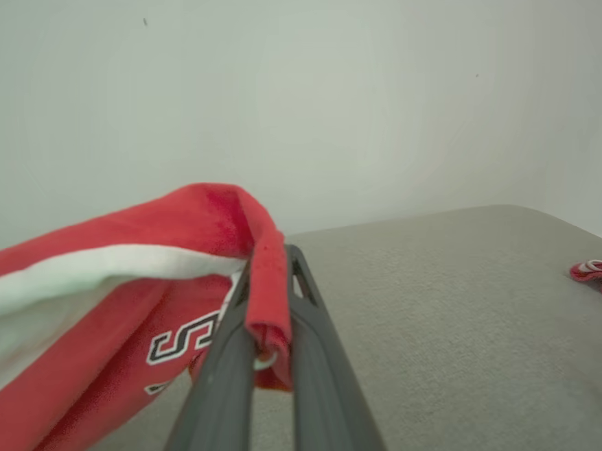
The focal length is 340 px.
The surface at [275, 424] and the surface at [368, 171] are 47.7 centimetres apart.
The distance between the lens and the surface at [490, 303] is 33.2 centimetres.
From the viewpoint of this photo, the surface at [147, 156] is 44.1 centimetres away.
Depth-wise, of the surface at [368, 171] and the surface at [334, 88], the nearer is the surface at [334, 88].
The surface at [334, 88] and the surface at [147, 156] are 29.2 centimetres apart.
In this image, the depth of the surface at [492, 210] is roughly 59.1 centimetres.
